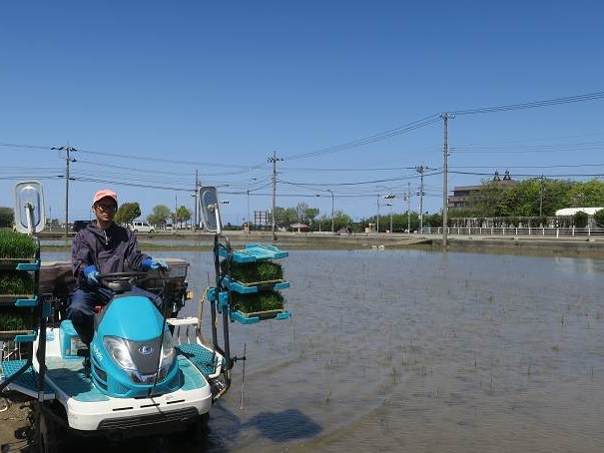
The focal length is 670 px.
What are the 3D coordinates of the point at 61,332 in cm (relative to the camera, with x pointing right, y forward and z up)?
(-246, 671, -109)

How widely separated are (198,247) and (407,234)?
107 ft

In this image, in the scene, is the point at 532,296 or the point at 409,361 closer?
the point at 409,361

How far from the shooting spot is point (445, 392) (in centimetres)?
830

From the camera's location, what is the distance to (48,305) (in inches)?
224

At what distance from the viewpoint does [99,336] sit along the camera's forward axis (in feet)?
17.4

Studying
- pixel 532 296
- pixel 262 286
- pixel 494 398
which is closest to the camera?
pixel 262 286

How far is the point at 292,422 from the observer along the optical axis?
7022 millimetres

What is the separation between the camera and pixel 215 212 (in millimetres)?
6126

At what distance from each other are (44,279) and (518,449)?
4852 mm

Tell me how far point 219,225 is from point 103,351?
1.62m

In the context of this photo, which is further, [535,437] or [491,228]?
[491,228]

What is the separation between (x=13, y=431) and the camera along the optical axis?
6.46 m

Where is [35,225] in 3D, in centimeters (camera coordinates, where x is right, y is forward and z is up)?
(-231, 569, 1)

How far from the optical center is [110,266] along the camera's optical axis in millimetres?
6039

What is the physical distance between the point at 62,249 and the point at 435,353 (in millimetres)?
32529

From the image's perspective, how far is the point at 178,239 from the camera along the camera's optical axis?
222ft

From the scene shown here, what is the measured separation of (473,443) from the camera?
6.47 meters

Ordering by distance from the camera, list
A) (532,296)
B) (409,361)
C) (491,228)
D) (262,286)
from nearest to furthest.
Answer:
(262,286) < (409,361) < (532,296) < (491,228)

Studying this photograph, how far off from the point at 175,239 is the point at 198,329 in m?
61.5

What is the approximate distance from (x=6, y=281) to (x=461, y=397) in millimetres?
5349

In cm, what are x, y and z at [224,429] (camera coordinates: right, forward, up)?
(-79, 668, -205)

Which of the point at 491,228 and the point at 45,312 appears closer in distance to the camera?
the point at 45,312
